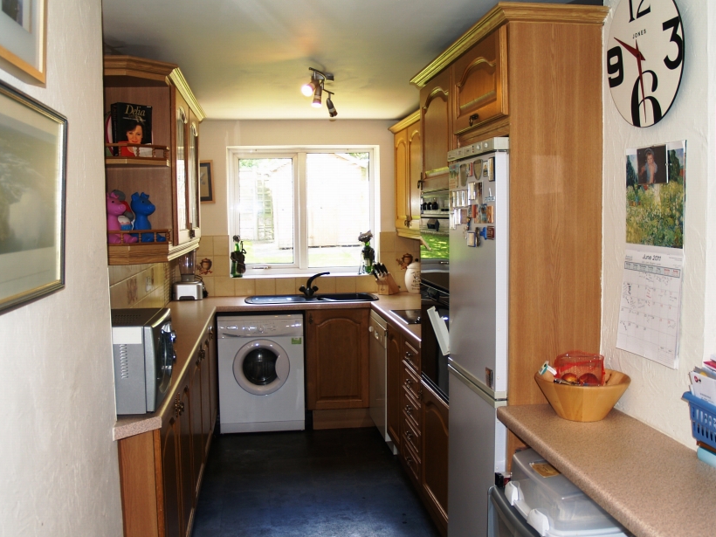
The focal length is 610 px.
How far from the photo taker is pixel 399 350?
3.38m

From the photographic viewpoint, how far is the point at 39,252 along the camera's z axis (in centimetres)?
118

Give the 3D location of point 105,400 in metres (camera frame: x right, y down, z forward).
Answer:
(-0.74, 0.38, 1.74)

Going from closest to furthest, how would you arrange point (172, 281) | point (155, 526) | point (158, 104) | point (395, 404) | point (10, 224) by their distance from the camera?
point (10, 224)
point (155, 526)
point (158, 104)
point (395, 404)
point (172, 281)

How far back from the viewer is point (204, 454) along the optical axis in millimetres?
3354

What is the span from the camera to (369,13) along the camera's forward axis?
2264mm

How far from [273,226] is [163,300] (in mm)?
1177

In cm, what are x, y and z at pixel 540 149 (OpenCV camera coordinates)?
(58, -38, 198)

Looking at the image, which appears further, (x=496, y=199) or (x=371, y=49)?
(x=371, y=49)

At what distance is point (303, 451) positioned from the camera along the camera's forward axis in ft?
12.6

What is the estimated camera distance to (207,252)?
183 inches

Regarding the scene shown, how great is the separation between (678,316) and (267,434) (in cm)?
306

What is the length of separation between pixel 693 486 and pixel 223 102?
3.38m

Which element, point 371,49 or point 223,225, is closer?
point 371,49

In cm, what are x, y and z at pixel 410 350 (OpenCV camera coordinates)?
(27, 42, 312)

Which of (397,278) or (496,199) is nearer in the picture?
(496,199)

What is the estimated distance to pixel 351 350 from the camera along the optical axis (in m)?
4.25

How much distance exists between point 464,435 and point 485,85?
4.10 ft

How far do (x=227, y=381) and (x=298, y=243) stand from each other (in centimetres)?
132

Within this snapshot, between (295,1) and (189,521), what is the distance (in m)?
2.14

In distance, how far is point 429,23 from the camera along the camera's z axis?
2.41 metres

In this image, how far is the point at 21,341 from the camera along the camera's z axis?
1.13m

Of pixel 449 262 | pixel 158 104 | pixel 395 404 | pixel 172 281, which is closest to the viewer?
pixel 449 262
